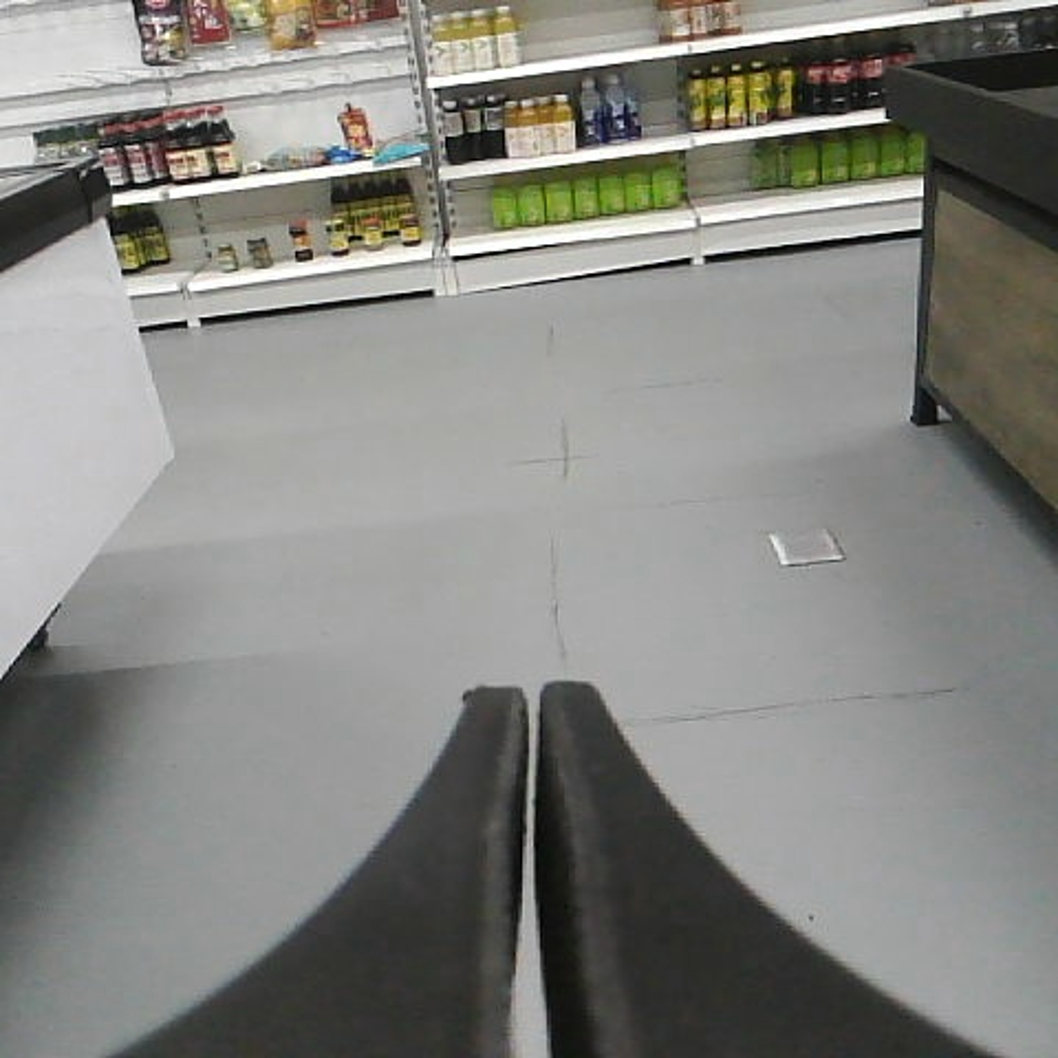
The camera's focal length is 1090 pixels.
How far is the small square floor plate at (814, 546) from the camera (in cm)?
195.9
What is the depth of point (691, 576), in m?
1.982
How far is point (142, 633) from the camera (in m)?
2.036
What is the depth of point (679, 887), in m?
0.078
